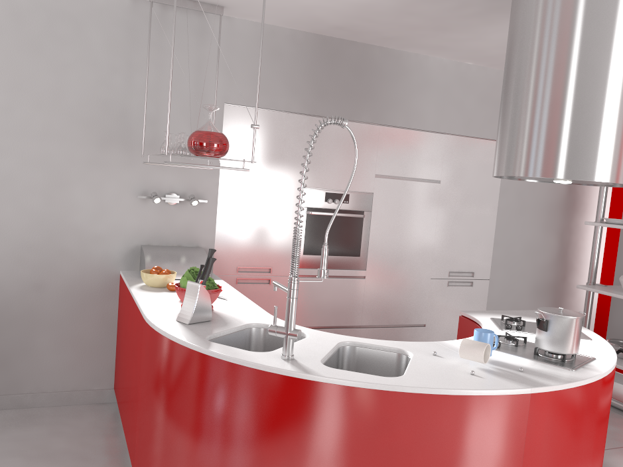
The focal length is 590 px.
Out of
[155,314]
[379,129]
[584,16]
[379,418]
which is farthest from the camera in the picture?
[379,129]

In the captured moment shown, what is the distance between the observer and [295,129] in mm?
4187

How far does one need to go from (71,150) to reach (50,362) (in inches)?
52.9

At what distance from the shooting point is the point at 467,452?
6.71ft

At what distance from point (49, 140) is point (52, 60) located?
48cm

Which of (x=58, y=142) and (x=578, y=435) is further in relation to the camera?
(x=58, y=142)

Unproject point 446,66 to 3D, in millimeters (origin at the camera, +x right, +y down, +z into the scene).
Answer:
(1053, -1304, 4611)

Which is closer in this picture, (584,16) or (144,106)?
(584,16)

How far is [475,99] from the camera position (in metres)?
4.75

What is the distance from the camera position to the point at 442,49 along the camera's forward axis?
14.1ft

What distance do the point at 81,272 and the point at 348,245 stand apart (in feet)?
6.19

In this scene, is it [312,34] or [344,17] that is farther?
[312,34]

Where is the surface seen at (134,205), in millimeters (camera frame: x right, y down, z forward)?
(-1146, -178, 3816)

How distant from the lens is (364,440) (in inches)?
79.6

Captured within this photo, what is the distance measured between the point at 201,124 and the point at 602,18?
2.45m

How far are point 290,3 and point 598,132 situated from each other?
6.40 feet

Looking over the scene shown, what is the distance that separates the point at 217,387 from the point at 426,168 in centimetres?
295

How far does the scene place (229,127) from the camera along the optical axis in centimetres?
400

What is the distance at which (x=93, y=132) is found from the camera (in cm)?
368

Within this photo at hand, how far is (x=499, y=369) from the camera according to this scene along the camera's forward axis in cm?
230

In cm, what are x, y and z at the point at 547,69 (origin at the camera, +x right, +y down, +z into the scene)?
(101, -70, 252)

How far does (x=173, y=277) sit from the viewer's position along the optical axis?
3.38 m

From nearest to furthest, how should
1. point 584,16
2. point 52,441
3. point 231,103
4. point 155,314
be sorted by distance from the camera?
point 584,16 < point 155,314 < point 52,441 < point 231,103
